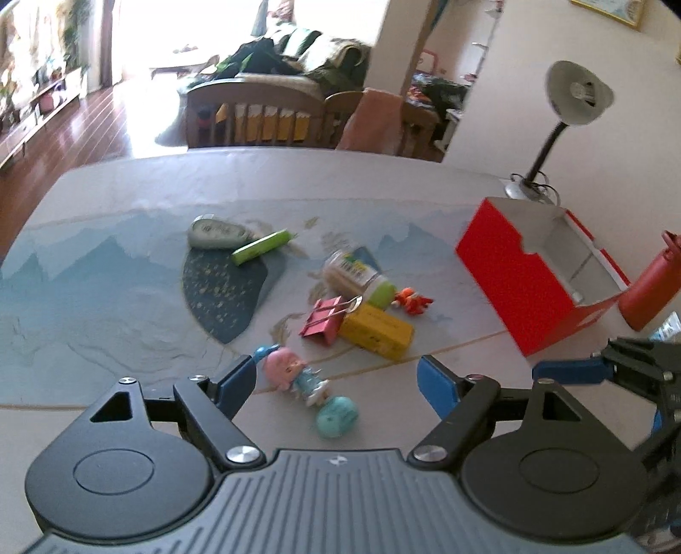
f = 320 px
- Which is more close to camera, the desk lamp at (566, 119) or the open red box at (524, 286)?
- The open red box.
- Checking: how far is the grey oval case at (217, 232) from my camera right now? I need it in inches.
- 14.3 in.
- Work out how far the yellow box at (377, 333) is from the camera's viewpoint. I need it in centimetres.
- Approximately 29.8 cm.
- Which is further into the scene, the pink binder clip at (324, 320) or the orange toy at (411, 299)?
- The orange toy, by depth.
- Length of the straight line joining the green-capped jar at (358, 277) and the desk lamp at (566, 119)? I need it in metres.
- They're about 0.564 m apart.
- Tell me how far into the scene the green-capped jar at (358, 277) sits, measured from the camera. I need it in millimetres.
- 330 mm.
